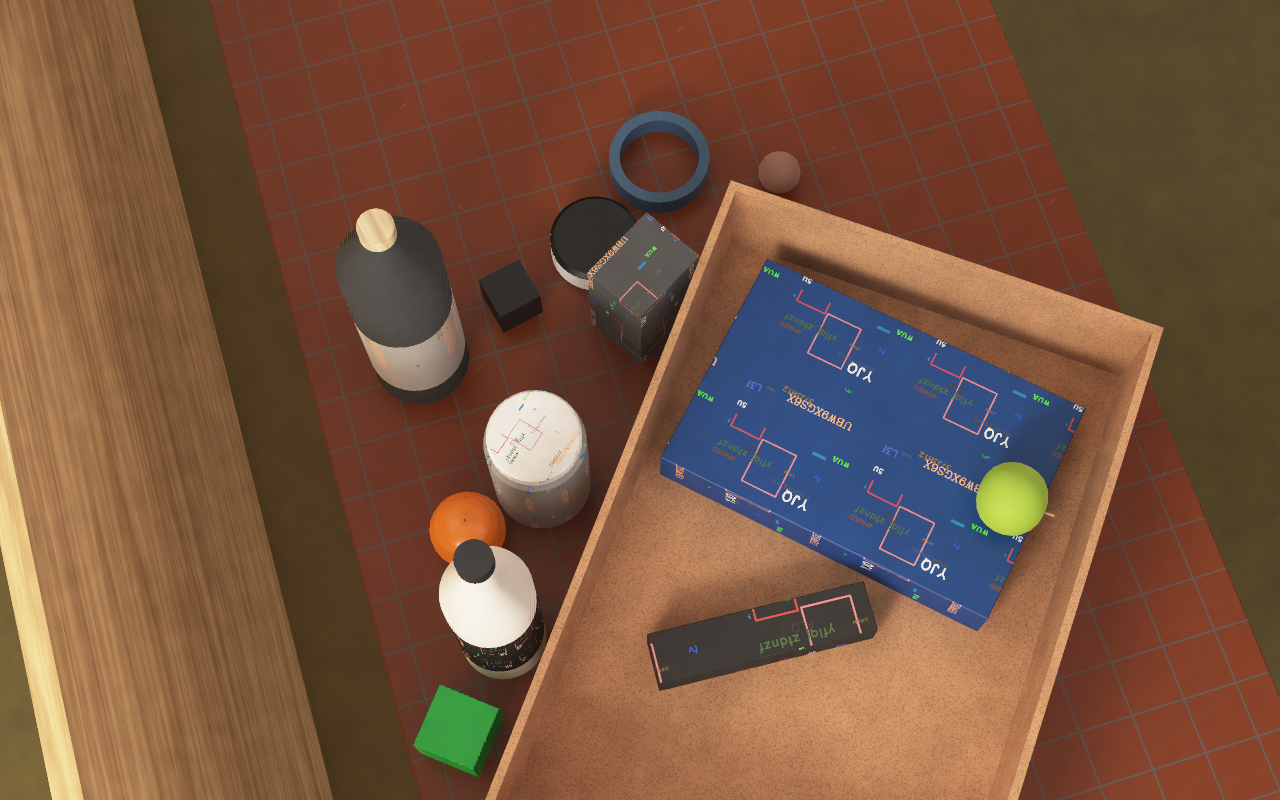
range the block seen at (511, 296) to the spot at pixel (367, 391):
0.16 m
range the ball seen at (779, 172) to the box seen at (865, 441):
0.28 m
range the jar seen at (538, 458) to the spot at pixel (396, 758):
1.05 m
range the spot at pixel (1041, 415) to the spot at pixel (282, 605):
1.24 m
range the spot at pixel (789, 773) to the spot at pixel (405, 759):
0.98 m
distance from camera to the block seen at (511, 296):
1.71 m
depth reading for the ball seen at (779, 172):
1.75 m
